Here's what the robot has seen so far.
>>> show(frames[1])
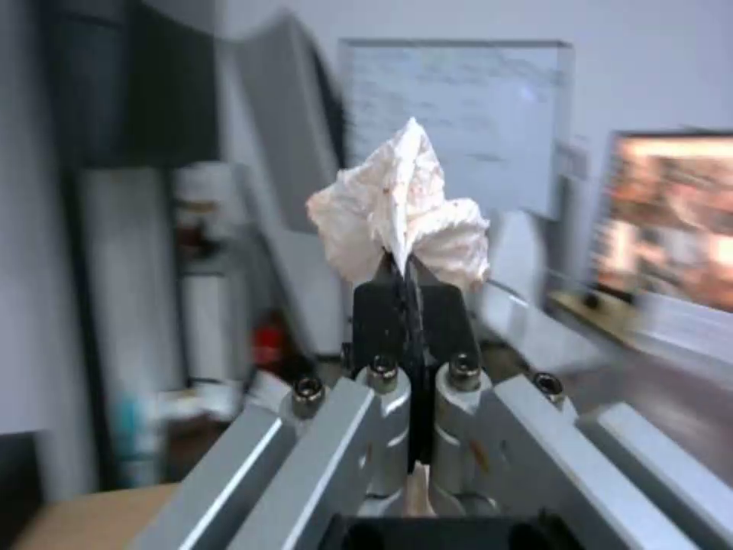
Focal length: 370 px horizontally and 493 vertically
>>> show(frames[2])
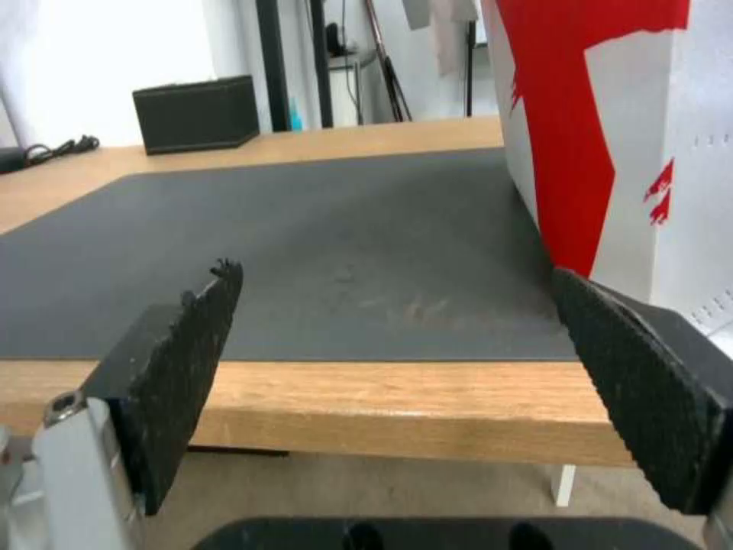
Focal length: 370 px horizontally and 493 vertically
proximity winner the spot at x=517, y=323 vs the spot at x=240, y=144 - The spot at x=517, y=323
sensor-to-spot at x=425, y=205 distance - 40 cm
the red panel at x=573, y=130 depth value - 21 cm
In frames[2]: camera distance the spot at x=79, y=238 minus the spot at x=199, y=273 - 9 cm
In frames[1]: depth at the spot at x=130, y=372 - 88 cm
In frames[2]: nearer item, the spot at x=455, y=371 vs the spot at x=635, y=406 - The spot at x=635, y=406
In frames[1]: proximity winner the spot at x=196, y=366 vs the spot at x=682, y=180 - The spot at x=682, y=180
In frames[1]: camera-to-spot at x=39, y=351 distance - 63 cm
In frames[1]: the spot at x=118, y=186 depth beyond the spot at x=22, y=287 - 23 cm
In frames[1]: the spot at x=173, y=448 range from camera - 94 cm
